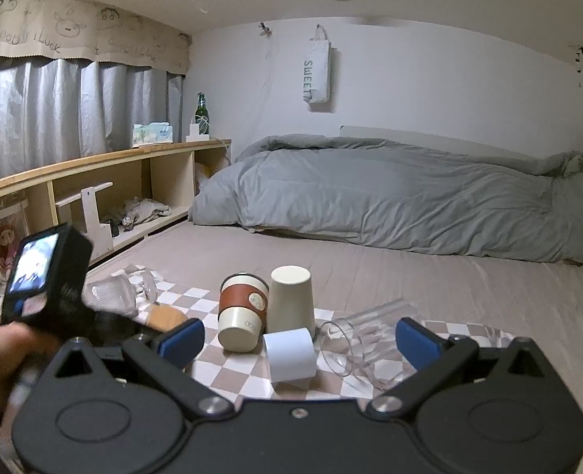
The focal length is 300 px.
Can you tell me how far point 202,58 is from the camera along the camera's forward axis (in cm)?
136.0

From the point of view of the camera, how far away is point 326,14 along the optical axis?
43.84 inches

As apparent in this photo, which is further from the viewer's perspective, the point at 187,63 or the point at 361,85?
the point at 187,63

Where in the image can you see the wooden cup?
(165, 316)

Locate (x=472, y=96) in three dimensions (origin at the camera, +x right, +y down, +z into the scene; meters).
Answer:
(0.839, -0.670, 1.080)

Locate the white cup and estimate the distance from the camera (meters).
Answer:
(290, 352), 0.321 meters

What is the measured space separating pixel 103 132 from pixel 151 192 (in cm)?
38.6

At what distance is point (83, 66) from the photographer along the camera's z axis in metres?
0.794

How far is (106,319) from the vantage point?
7.40 inches

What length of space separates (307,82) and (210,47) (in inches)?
25.17

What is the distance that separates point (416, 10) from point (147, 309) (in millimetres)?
1446

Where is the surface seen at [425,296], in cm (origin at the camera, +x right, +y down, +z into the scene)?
(33.5, 14.7, 67.5)

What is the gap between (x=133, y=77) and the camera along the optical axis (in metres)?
1.087

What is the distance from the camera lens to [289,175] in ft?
3.614

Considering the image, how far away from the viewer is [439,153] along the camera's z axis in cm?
113.8

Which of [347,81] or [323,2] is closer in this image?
[323,2]

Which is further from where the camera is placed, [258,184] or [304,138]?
[304,138]

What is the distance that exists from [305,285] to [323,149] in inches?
38.05

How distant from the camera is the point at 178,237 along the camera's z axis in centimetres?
97.3

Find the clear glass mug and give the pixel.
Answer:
(368, 340)
